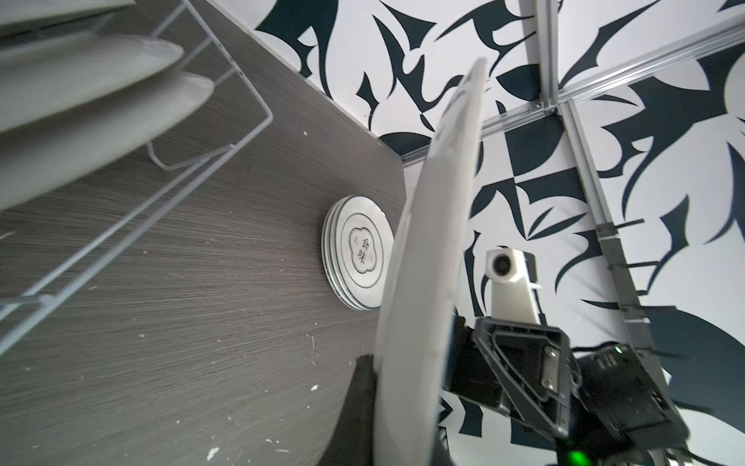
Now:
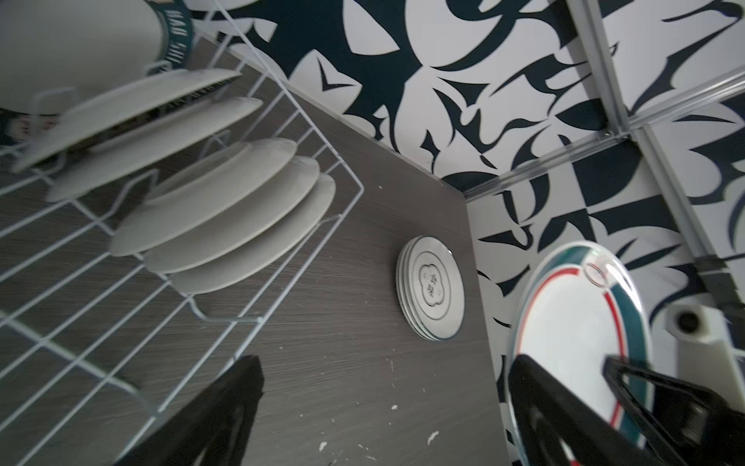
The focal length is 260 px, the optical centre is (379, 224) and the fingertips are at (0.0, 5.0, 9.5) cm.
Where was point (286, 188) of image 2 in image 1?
[95, 60]
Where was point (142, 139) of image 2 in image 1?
out of view
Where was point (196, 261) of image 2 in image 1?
out of view
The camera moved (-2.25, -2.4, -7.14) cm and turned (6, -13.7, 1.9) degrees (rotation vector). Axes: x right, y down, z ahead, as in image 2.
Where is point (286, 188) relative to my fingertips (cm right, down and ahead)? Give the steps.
Same point in image 1: (95, 60)
Lens distortion: small
Corrected for the turn = (95, 60) rotated by (-6, 13.7, -1.9) degrees = (211, 128)
Disparity in x = 211 - 286 = -75 px
Pixels from centre = 211 - 379 = -168 px
Depth = (focal length * move right - pixels from centre * move ahead) / disparity = (260 * (-2.25) - (-168) * (-7.14)) / (-75) = (-585 - 1199.52) / (-75) = -1784.52 / (-75) = 23.8 cm
Right of the camera: about -8.5 cm
Down from the camera: about -3.1 cm
From the fingertips = (right, down, depth) - fingertips = (-8.5, -3.1, 23.8) - (0.0, 5.0, 9.5) = (-8.5, -8.1, 14.3) cm
Between the fingers? no
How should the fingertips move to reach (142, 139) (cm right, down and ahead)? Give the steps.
Same point in image 1: out of view, so can't triangulate
Depth by eye: about 17.9 cm
Right of the camera: about -16.4 cm
Down from the camera: about -5.5 cm
From the fingertips = (right, down, depth) - fingertips = (-16.4, -5.5, 17.9) - (0.0, 5.0, 9.5) = (-16.4, -10.5, 8.4) cm
Between the fingers? no
